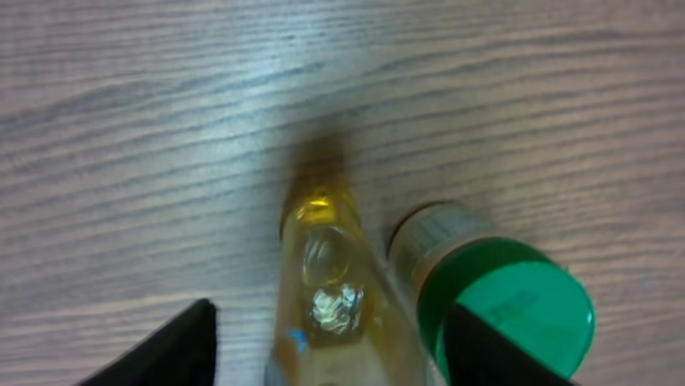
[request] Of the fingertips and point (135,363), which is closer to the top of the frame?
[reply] the fingertips
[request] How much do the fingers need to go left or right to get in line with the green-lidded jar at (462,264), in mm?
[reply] right: 48 mm
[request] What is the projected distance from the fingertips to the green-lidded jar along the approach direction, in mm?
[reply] 41 mm
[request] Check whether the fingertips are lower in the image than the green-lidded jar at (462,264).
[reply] yes
